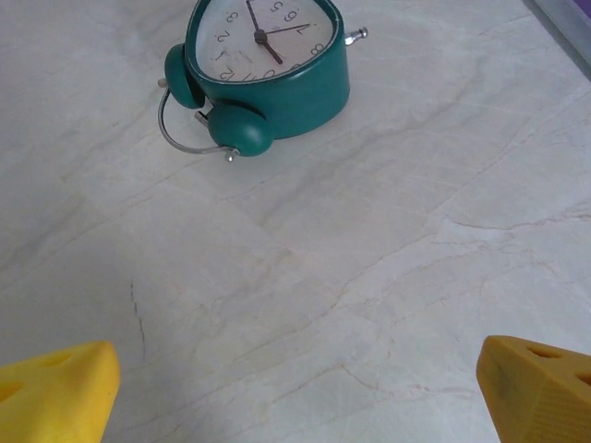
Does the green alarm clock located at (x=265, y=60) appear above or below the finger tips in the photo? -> The green alarm clock located at (x=265, y=60) appears above the finger tips in the photo.
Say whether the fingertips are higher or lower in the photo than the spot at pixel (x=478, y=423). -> In the photo, the fingertips appear higher than the spot at pixel (x=478, y=423).
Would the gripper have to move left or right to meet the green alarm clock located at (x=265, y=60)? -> I'm going with left.
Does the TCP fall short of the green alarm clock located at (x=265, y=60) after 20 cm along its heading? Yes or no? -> No
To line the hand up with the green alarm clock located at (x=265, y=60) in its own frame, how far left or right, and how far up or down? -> You'd move 1.5 cm left and 6.6 cm up.
